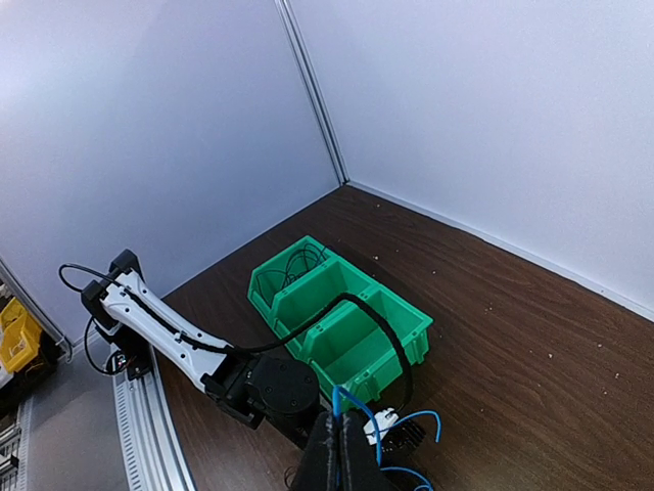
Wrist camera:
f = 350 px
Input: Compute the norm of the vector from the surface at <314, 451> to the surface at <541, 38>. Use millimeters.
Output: The distance is about 545 mm.
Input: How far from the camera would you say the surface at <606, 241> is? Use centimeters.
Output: Approximately 44.8 cm.
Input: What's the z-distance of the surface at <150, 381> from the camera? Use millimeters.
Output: Around 624 mm.
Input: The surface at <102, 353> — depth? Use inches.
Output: That's 29.2 in.
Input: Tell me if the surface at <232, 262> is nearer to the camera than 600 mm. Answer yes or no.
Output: no
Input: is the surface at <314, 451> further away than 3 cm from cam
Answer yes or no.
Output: yes
